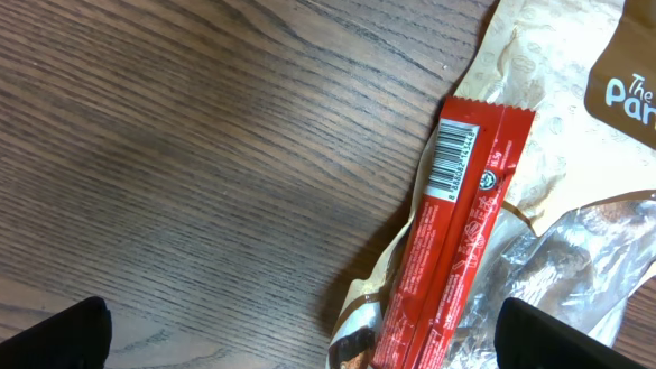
(1) Which vertical direction, in this photo, should the gripper move to put distance between itself and the barcode? Format: JSON
Solution: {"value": "down"}
(2) Based on this photo, does the barcode appear right of the end effector? Format: JSON
Solution: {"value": true}
(3) Is the gripper's fingertip position past the barcode after moving 0.03 meters forward? Format: JSON
Solution: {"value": false}
(4) Which vertical direction, in this photo, should the gripper move to put distance between itself and the red bar wrapper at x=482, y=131? Format: JSON
Solution: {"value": "down"}
(5) To withdraw sideways from the red bar wrapper, should the gripper move to the left or to the right? Format: JSON
Solution: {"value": "left"}
